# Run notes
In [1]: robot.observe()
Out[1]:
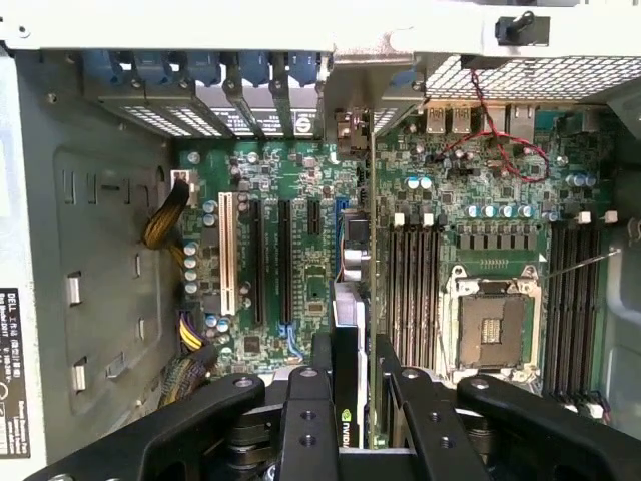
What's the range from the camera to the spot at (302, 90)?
Approximately 0.173 m
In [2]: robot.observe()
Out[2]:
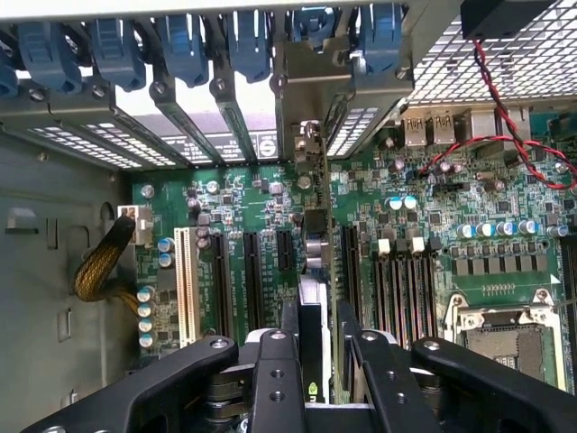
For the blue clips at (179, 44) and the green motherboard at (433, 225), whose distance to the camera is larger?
The green motherboard
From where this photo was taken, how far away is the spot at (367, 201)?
Approximately 0.227 m
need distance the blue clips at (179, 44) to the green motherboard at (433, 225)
Approximately 0.184 m
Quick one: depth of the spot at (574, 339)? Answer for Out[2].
Approximately 0.224 m
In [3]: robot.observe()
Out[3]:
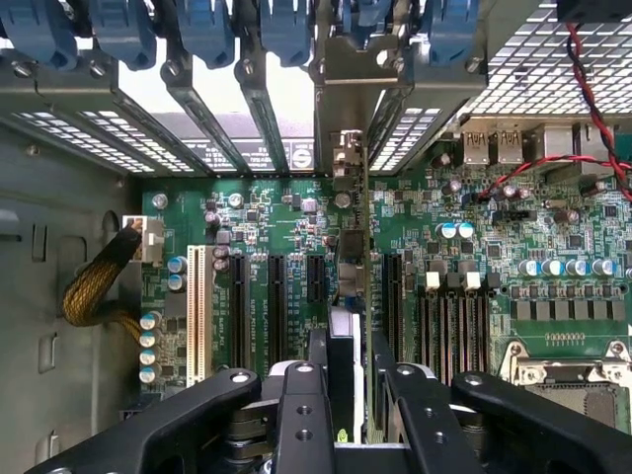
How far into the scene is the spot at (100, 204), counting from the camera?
Approximately 0.186 m
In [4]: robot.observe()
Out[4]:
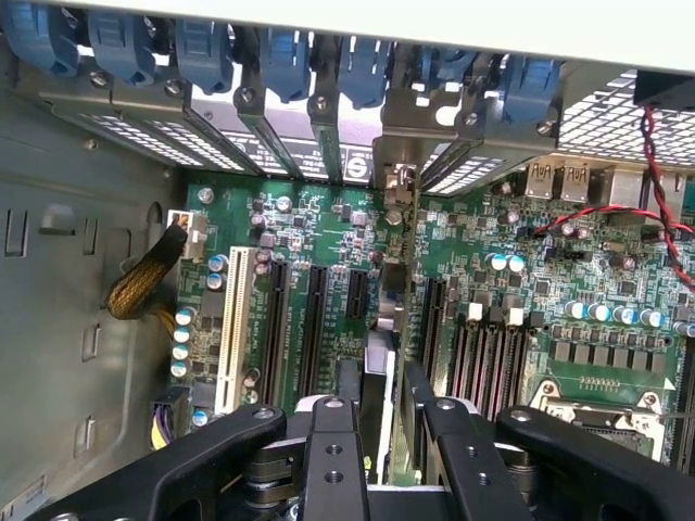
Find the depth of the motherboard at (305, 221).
Approximately 0.226 m
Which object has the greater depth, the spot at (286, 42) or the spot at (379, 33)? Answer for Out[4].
The spot at (286, 42)
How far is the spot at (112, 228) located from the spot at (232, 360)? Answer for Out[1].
Approximately 0.139 m
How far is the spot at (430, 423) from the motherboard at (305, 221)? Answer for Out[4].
Approximately 0.143 m
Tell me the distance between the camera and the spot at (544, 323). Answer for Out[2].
Approximately 0.223 m
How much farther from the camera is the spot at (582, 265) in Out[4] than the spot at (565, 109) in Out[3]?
0.053 m
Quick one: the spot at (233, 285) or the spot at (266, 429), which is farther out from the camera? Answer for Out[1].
The spot at (233, 285)
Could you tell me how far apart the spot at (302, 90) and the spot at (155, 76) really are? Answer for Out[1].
Approximately 0.061 m
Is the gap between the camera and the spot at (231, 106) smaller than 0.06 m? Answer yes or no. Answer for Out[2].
No
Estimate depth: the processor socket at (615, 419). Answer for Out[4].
Approximately 0.226 m
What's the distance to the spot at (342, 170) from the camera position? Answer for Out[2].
Approximately 0.228 m
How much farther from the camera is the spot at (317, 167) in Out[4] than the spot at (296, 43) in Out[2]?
0.075 m
